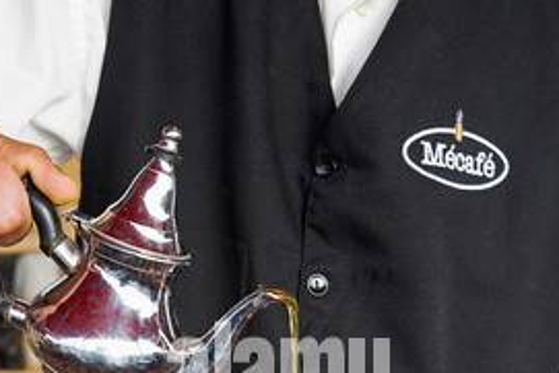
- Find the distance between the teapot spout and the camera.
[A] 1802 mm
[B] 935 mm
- [B] 935 mm
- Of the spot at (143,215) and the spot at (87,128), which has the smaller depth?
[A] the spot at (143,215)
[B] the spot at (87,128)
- [A] the spot at (143,215)
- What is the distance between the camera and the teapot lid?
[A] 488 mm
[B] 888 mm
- [B] 888 mm
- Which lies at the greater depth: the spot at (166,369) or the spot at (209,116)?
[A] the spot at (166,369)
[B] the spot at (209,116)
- [B] the spot at (209,116)
